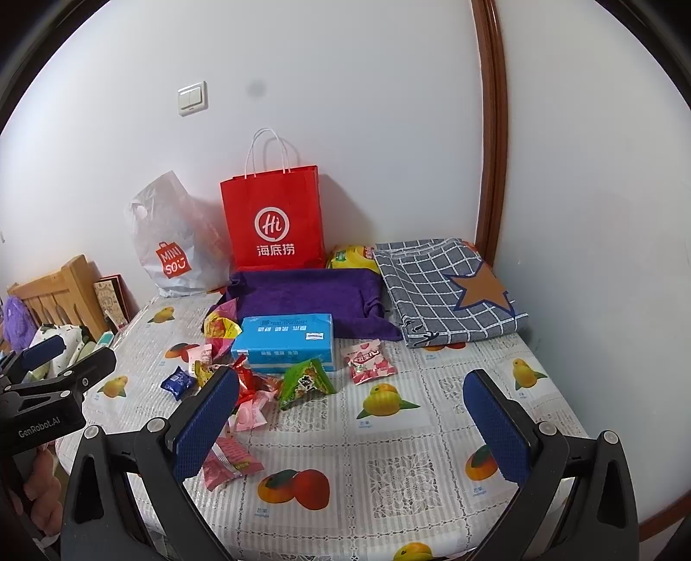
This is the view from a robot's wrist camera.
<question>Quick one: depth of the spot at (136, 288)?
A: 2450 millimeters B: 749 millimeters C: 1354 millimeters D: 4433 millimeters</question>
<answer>B: 749 millimeters</answer>
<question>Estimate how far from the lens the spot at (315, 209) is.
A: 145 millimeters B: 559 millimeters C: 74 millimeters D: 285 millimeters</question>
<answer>B: 559 millimeters</answer>
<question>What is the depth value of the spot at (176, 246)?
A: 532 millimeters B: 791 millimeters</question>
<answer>A: 532 millimeters</answer>
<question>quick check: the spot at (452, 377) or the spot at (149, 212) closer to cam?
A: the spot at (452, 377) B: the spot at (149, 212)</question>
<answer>A: the spot at (452, 377)</answer>
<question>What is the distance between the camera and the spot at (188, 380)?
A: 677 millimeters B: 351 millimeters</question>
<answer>B: 351 millimeters</answer>
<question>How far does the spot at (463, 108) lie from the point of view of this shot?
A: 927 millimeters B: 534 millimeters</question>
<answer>B: 534 millimeters</answer>
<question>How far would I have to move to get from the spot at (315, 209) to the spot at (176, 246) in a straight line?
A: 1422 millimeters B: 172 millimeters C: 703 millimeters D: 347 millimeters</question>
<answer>D: 347 millimeters</answer>
